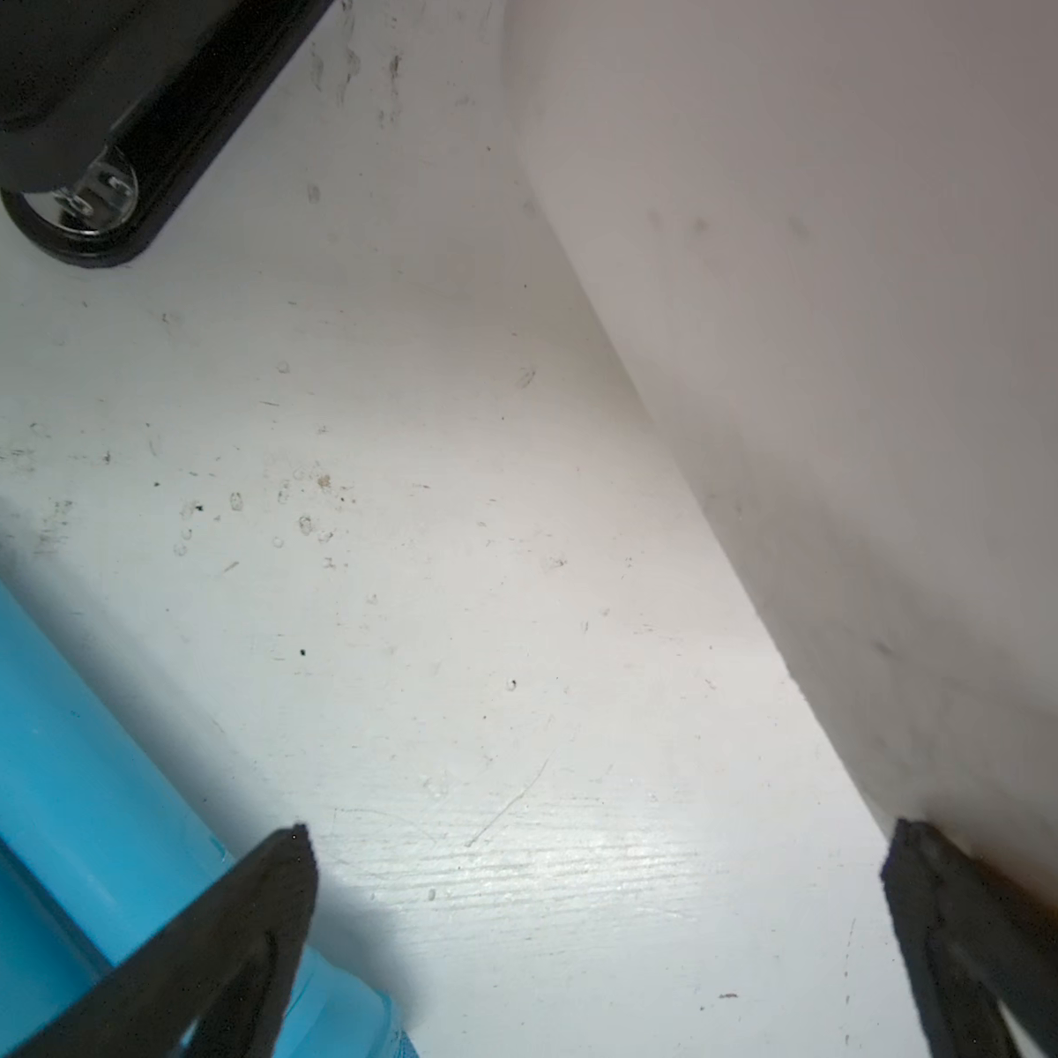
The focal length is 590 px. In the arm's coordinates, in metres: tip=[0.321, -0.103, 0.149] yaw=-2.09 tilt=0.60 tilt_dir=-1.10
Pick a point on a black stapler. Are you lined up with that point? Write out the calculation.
Black stapler: pixel (71, 119)
Going straight down, the gripper lands at: (478, 674)
Error right in the image ≈ -0.103 m
Error up in the image ≈ 0.142 m
Image right, in the arm's axes = (cos(yaw), sin(yaw)) = (cos(-2.09), sin(-2.09)) = (-0.496, -0.868)
Image up, in the arm's axes = (-sin(yaw), cos(yaw)) = (0.868, -0.496)
Move = error right · image right + error up · image up = -0.103 · (-0.496, -0.868) + 0.142 · (0.868, -0.496) = (0.174, 0.019) m
Goal = tip + move = (0.321, -0.103) + (0.174, 0.019) = (0.495, -0.084) m
Distance to move = √(0.174² + 0.019²) = 0.175 m
Lined up (within 0.02 m)? 0.175 ≥ 0.02, so no
